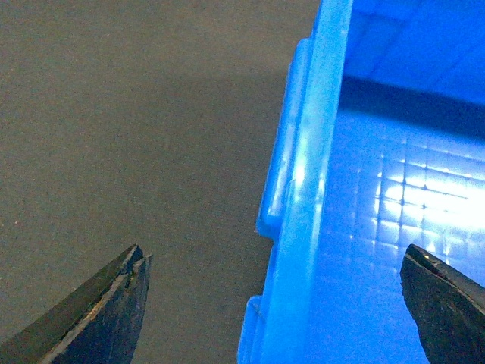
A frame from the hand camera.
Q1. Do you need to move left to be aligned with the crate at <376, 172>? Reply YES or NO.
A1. NO

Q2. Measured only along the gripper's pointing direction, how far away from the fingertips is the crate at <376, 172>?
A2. around 19.3 centimetres

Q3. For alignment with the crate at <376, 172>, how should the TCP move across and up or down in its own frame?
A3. right by 11.8 centimetres and down by 7.0 centimetres

